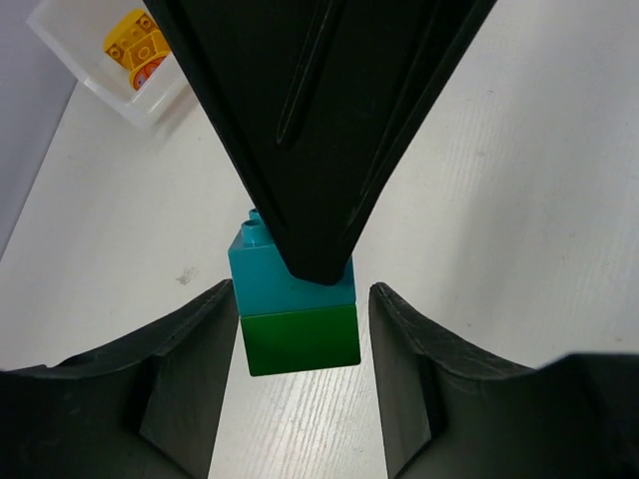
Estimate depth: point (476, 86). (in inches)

12.2 in.

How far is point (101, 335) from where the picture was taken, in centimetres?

37.3 cm.

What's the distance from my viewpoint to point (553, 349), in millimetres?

252 mm.

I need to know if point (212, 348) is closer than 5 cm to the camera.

No.

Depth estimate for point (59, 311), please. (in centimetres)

39.8 cm.

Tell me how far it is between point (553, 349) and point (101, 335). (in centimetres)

38.2 cm.

